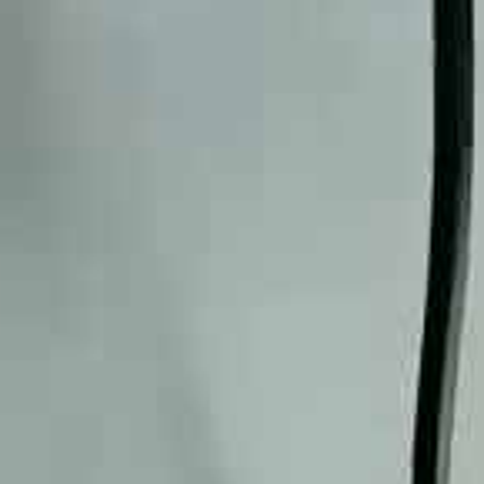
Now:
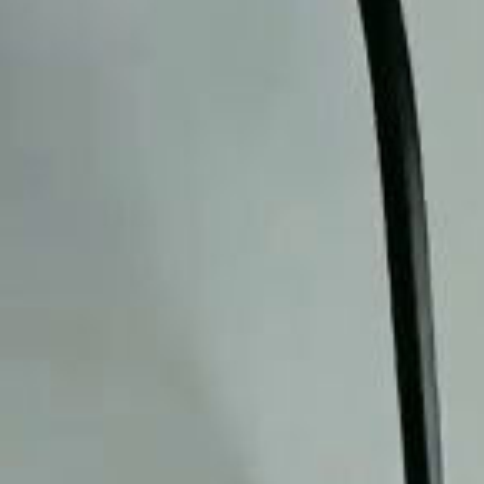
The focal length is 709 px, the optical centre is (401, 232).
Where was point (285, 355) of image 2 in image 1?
[322, 364]
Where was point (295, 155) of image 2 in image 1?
[335, 184]
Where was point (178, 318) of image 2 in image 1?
[225, 324]
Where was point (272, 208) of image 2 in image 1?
[313, 231]
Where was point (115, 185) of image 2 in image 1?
[168, 199]
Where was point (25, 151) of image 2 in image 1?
[82, 161]
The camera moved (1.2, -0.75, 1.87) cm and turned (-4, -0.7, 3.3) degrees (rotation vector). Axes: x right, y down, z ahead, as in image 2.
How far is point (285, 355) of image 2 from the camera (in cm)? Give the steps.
In image 1: (322, 364)
Lens distortion: small
Corrected for the turn = (322, 364) rotated by (4, 0.7, -3.3) degrees = (338, 317)
Parallax in x = 338 − 285 = 53 px
Pixels from centre = 338 − 401 = -63 px
Depth = (focal length × move right − pixels from centre × move ahead) ÷ parallax = (709 × 1.2 − (-63) × 1.87) ÷ 53 = (850.8 − (-117.81)) ÷ 53 = 968.61 ÷ 53 = 18.3 cm
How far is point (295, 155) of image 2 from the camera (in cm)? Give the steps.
In image 1: (335, 184)
Lens distortion: small
Corrected for the turn = (335, 184) rotated by (4, 0.7, -3.3) degrees = (339, 138)
Parallax in x = 339 − 295 = 44 px
Pixels from centre = 339 − 401 = -62 px
Depth = (focal length × move right − pixels from centre × move ahead) ÷ parallax = (709 × 1.2 − (-62) × 1.87) ÷ 44 = (850.8 − (-115.94)) ÷ 44 = 966.74 ÷ 44 = 22.0 cm
